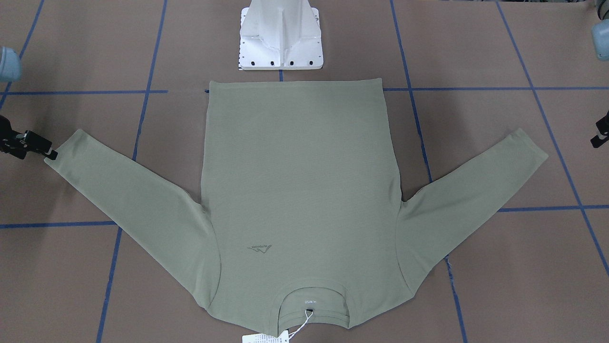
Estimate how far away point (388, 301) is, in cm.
75.4
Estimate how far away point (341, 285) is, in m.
0.767
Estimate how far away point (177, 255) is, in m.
0.782
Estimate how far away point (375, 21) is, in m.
1.138
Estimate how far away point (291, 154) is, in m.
0.906
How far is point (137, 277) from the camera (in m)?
0.756
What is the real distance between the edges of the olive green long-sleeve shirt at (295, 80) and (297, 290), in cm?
60.7
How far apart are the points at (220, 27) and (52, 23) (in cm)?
53.9
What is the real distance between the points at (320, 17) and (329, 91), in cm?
30.5
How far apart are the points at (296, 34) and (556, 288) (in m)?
0.977
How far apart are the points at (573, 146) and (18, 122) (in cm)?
158.5
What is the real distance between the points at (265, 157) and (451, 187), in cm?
50.9
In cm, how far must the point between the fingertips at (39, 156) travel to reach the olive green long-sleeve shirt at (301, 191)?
65.8
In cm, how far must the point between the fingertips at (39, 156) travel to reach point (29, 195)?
10.3
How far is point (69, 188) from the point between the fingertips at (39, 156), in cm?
10.4
